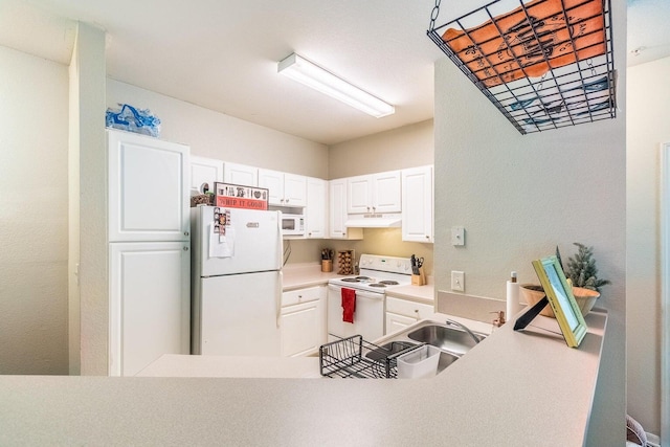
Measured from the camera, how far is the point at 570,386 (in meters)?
0.66

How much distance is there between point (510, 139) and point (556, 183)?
13.2 inches

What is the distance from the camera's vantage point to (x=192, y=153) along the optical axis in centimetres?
293

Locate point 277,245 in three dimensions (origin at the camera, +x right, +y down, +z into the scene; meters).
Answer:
(-0.54, 0.21, 2.81)

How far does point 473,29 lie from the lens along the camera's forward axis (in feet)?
2.69

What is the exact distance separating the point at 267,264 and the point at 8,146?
6.41 feet

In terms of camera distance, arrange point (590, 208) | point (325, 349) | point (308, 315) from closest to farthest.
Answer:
point (325, 349) < point (590, 208) < point (308, 315)

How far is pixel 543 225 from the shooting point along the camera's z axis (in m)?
1.54

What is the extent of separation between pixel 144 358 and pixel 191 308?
44 cm

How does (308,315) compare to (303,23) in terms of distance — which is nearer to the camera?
(303,23)

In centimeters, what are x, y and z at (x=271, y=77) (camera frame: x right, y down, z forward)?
(-51, -116, 236)

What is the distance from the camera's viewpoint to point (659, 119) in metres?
1.99

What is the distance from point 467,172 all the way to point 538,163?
366mm

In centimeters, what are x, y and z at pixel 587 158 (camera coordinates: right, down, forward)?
(121, -31, 142)

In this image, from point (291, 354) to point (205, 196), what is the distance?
174 centimetres

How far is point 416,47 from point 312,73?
0.75 m

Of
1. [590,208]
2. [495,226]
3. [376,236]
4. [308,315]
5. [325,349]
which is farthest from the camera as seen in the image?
[376,236]

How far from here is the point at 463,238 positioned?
1818 millimetres

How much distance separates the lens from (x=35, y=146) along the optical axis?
2.08 meters

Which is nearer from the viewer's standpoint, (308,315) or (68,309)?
(68,309)

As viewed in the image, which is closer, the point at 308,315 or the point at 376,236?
the point at 308,315

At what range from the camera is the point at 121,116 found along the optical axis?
2.16 meters

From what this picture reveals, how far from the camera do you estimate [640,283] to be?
79.7 inches
